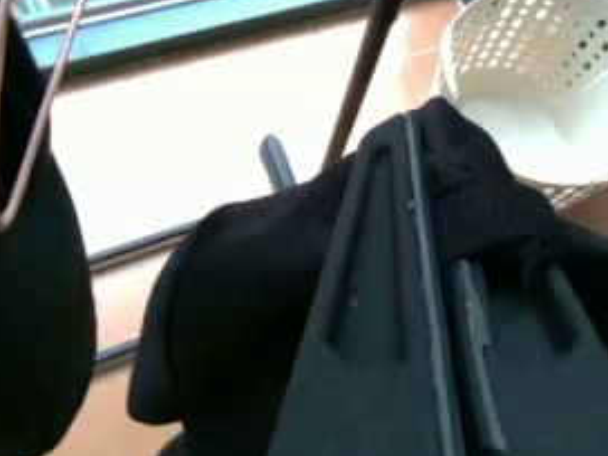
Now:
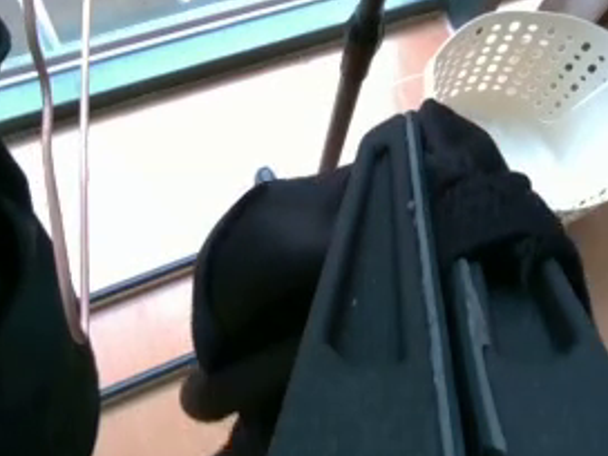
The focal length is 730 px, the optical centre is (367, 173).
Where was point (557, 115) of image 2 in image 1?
[569, 94]
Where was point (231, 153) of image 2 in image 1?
[233, 122]
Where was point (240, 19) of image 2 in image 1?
out of view
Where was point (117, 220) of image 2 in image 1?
[118, 183]
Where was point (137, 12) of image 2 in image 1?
out of view
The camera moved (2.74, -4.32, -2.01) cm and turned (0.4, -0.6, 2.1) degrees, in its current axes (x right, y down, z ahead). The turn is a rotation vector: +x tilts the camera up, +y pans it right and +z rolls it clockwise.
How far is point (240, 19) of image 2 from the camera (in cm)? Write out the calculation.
In image 1: out of view, so can't triangulate
Depth by eye ≈ 154.4 cm
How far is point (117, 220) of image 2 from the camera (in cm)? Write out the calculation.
In image 1: (118, 183)
Lens distortion: small
Without the rotation = (118, 183) rotated by (-0.4, 0.6, -2.1) degrees = (127, 197)
Parallax in y = 197 − 220 = -23 px
Pixels from centre = 197 − 173 = 24 px
Depth = (focal length × move down − pixels from centre × move ahead) ÷ parallax = (730 × (-4.32) − 24 × (-2.01)) ÷ (-23) = (-3153.6 − (-48.24)) ÷ (-23) = -3105.36 ÷ (-23) = 135.0 cm
